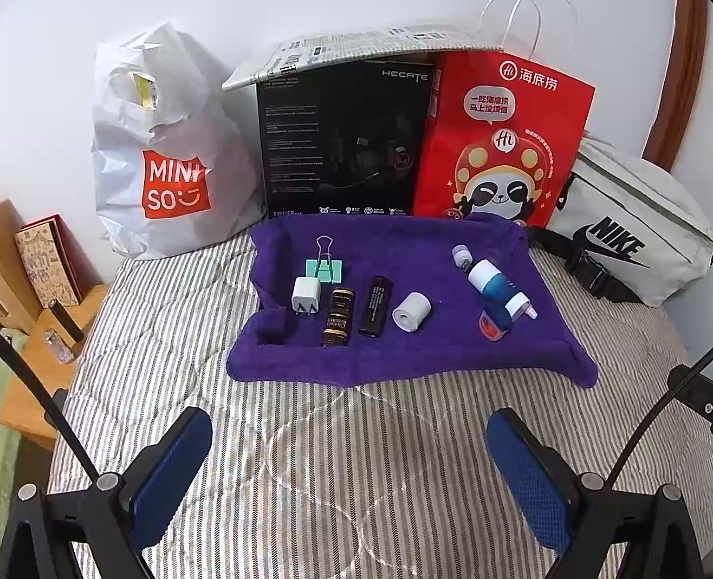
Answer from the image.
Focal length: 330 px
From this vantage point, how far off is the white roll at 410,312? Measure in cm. The depth is 32.8 cm.
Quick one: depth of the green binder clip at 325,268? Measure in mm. Roughly 379 mm from the viewpoint.
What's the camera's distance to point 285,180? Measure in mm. Around 421 mm.
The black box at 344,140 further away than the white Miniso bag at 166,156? Yes.
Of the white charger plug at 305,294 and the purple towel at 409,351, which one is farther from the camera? It's the white charger plug.
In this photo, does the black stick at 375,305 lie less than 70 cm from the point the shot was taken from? Yes.
